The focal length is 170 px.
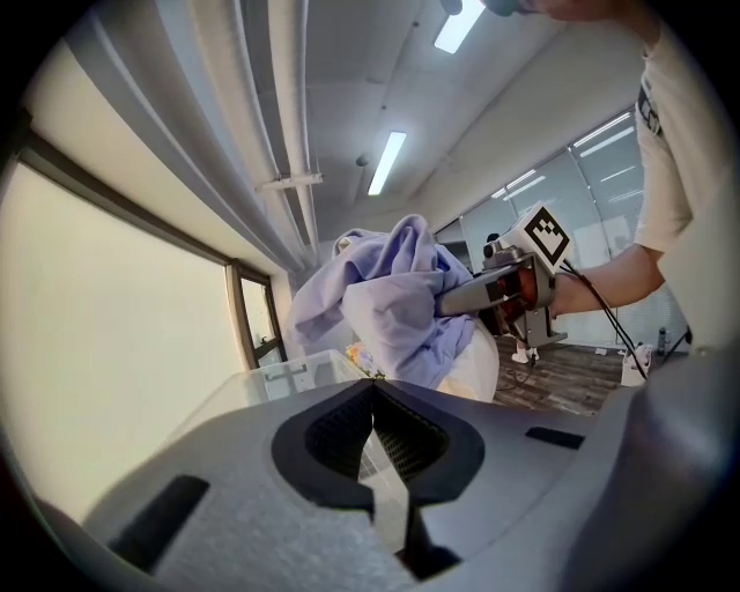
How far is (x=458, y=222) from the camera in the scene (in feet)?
10.47

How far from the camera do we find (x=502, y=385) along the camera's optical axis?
1.49 metres

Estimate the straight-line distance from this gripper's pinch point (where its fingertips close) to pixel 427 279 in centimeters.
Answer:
7.8

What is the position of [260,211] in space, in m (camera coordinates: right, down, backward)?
(-0.871, -0.671, -1.168)

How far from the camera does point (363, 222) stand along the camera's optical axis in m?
3.69

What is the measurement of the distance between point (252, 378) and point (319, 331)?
619mm

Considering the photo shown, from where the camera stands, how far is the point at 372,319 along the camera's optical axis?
5.16 inches

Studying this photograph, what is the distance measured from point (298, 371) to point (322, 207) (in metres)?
3.65

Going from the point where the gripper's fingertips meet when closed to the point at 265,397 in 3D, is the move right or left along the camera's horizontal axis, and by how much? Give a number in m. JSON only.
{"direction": "left", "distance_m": 0.414}

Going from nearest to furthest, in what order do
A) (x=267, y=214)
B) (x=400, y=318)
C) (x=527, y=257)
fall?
(x=400, y=318)
(x=527, y=257)
(x=267, y=214)

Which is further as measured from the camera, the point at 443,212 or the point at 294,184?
the point at 443,212

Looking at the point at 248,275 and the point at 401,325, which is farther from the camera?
the point at 248,275

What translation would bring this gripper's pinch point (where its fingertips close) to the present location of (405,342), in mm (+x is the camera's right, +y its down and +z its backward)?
(19, -16, -23)

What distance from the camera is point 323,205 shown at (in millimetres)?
3375

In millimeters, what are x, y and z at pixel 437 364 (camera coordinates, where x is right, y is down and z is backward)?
(58, 60, -140)

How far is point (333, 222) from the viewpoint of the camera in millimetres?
3528

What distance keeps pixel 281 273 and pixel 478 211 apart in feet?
11.06

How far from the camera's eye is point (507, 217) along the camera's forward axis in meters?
2.16

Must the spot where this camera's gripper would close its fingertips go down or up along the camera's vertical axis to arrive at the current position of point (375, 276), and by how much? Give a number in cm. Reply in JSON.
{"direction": "up", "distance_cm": 7.0}

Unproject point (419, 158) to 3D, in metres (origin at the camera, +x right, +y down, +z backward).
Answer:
(0.861, -2.447, -2.594)

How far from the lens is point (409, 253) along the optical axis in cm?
14.2

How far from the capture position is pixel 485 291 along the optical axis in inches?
6.18

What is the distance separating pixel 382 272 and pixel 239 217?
4.667ft

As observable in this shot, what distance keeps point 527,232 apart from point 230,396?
2.667ft

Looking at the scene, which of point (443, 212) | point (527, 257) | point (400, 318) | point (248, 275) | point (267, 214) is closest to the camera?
point (400, 318)

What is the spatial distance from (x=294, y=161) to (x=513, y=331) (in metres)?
1.16

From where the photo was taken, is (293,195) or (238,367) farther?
(293,195)
